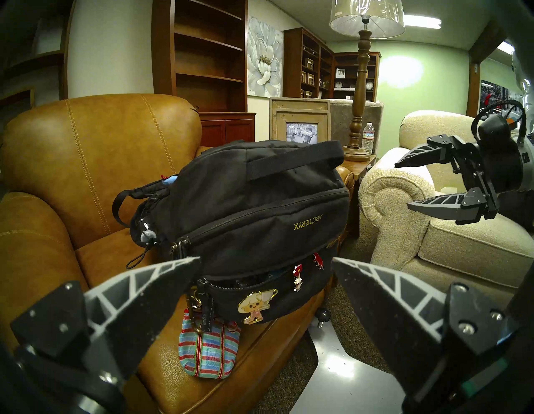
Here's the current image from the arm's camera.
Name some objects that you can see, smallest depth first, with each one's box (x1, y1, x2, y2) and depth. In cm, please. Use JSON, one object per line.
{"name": "black backpack", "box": [112, 141, 349, 331], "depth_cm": 22.2}
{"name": "striped fabric pouch", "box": [179, 309, 241, 379], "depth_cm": 25.7}
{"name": "wooden side table", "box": [341, 155, 376, 239], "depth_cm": 88.9}
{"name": "wooden picture frame", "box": [270, 98, 331, 142], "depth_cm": 97.7}
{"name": "plastic water bottle", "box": [362, 122, 375, 154], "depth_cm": 112.6}
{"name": "brown wooden bookcase", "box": [152, 0, 255, 146], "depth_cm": 177.1}
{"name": "white flower painting", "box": [247, 17, 283, 97], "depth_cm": 245.5}
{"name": "brown wooden bookcase", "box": [283, 27, 334, 99], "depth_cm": 313.4}
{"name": "brown wooden bookcase", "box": [332, 51, 381, 102], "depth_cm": 370.7}
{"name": "wooden picture frame", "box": [335, 68, 346, 78], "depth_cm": 386.6}

